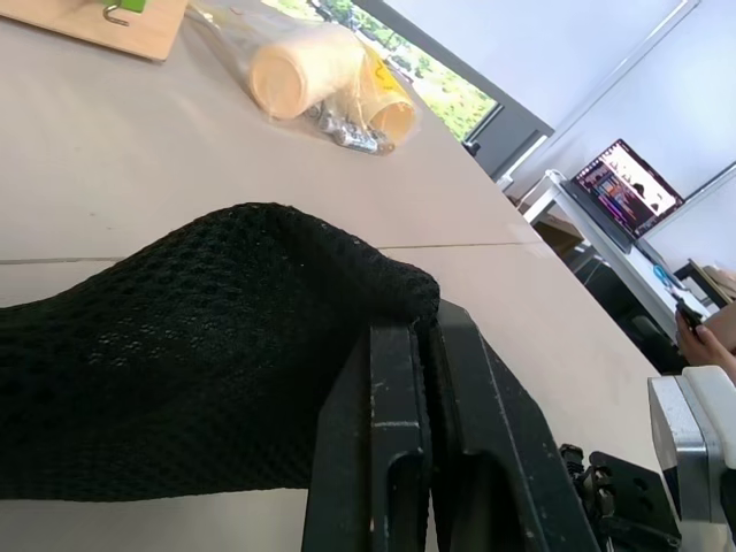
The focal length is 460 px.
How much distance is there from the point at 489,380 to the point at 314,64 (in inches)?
11.81

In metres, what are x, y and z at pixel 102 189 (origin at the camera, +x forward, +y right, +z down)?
(0.192, -0.114, -0.038)

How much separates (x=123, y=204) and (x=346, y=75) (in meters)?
0.219

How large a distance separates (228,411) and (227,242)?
0.036 meters

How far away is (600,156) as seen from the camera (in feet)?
4.361

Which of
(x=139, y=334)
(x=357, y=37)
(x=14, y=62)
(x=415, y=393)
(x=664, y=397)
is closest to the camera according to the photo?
(x=415, y=393)

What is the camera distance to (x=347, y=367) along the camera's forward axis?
7.3 cm

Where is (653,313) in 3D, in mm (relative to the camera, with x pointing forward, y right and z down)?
(1110, 708, 90)

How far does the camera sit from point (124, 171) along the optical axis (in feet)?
0.678

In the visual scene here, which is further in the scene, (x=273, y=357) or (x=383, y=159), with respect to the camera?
(x=383, y=159)

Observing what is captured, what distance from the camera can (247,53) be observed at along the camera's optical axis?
32.0cm

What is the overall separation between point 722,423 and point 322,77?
298mm

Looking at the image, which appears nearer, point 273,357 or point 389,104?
point 273,357

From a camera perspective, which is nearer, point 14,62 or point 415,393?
point 415,393

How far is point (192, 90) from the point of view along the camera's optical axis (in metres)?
0.291

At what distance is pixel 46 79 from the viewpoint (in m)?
0.215

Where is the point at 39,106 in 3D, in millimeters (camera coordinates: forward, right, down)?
(203, -149, -78)

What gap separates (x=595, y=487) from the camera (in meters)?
0.168

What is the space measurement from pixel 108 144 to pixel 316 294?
0.177 meters

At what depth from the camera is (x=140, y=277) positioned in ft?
0.294

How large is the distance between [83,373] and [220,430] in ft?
0.096

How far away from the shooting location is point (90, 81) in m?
0.234

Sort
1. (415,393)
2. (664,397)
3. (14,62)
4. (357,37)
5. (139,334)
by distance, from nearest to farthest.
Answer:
(415,393)
(139,334)
(664,397)
(14,62)
(357,37)
